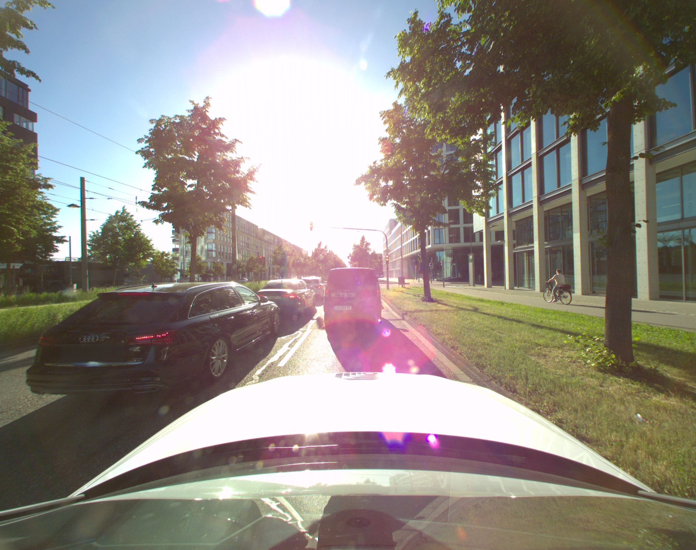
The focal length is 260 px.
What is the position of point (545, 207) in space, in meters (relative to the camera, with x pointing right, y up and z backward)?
(15.09, 5.07, -20.43)

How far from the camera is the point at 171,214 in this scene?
483 inches

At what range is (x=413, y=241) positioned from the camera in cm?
6499

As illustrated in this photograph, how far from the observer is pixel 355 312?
763cm

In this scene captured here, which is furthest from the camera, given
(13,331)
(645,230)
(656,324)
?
(645,230)

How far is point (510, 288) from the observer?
24443 millimetres

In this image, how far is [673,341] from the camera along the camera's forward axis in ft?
17.2

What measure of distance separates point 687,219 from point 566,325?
1306 cm

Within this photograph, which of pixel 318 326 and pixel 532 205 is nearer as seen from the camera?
pixel 318 326

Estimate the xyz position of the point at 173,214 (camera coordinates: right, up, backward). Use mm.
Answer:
(-8209, 2670, -11886)

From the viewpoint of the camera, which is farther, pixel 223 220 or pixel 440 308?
pixel 223 220

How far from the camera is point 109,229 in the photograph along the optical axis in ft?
107

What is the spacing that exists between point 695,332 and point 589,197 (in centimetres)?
1613

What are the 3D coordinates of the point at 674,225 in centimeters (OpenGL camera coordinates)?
(1635, 240, -1324)

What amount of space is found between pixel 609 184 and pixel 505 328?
3.92 metres

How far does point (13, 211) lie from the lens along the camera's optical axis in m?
14.3

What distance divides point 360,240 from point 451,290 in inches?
1781

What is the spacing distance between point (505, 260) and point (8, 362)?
28814 millimetres

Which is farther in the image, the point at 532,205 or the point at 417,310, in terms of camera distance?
the point at 532,205

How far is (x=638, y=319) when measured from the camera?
329 inches

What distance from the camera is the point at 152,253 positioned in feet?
76.0

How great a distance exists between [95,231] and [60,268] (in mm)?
5811

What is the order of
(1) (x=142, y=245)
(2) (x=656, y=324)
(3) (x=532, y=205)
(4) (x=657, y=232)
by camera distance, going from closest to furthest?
(2) (x=656, y=324)
(4) (x=657, y=232)
(3) (x=532, y=205)
(1) (x=142, y=245)
